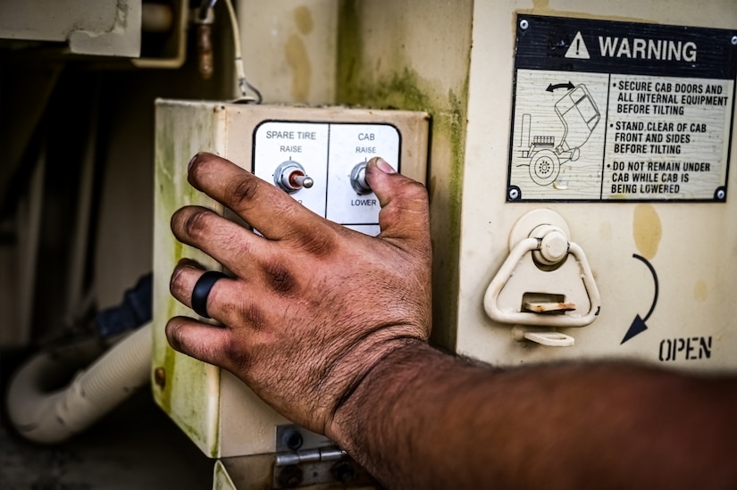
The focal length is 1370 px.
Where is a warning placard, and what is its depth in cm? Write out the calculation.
Position in the image: (621, 112)
Opposite edges: (514, 112), (732, 110)
Span in the image = √((732 − 514)² + (112 − 110)²) = 218 px
Real span ≈ 14.2 cm
Distance from the camera = focal length × real span ÷ span in the image = 1370 × 14.2 ÷ 218 = 89.2 cm
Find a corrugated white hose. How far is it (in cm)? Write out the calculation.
Position in the image: (80, 391)
Opposite edges: (12, 421), (150, 355)
Span in the image = √((150 − 12)² + (421 − 355)²) = 153 px
Real span ≈ 12.8 cm
Distance from the camera = focal length × real span ÷ span in the image = 1370 × 12.8 ÷ 153 = 114.6 cm
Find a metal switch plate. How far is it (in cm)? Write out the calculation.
Position in the image: (328, 165)
Opposite edges: (255, 135), (399, 169)
Span in the image = √((399 − 255)² + (169 − 135)²) = 148 px
Real span ≈ 9.5 cm
Distance from the camera = focal length × real span ÷ span in the image = 1370 × 9.5 ÷ 148 = 87.9 cm
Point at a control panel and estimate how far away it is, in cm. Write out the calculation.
Position in the image: (304, 175)
Opposite edges: (199, 445), (304, 108)
Span in the image = √((304 − 199)² + (445 − 108)²) = 353 px
Real span ≈ 22.7 cm
Distance from the camera = focal length × real span ÷ span in the image = 1370 × 22.7 ÷ 353 = 88.1 cm
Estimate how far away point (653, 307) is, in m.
0.93
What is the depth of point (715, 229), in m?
0.94
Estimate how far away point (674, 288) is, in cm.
93.0
